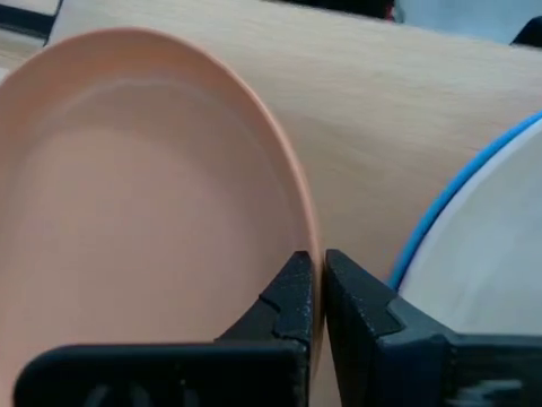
Is the point at (111, 283) further away from the camera than the point at (522, 35)? True or false?

False.

Depth reading at the shelf @ (401, 113), in meters? Leave out the unit.

0.144

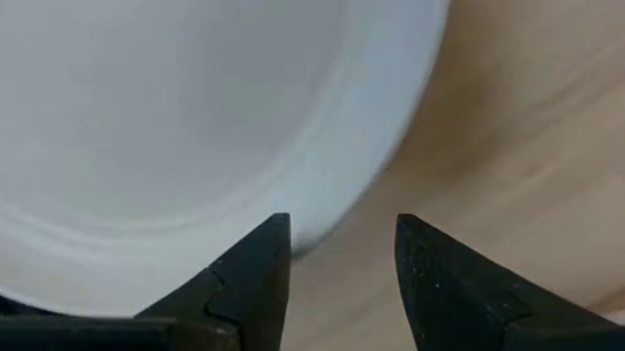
Is the cream plate @ (144, 73) further away from the camera than the point at (249, 327)? True or false?

True.

Depth reading at the point at (364, 59), in meters? Leave out the unit.

0.115

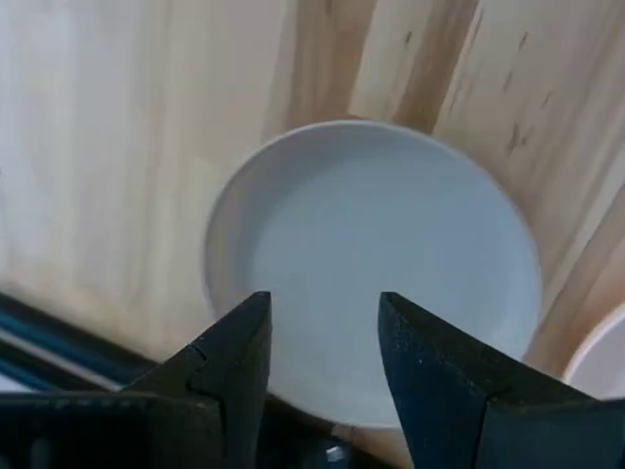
Is the point at (145, 259) further away from the camera than the grey-beige plate @ (374, 254)? True or false?

True.

Depth reading at the point at (432, 413), in meters? Leave out the unit.

0.076

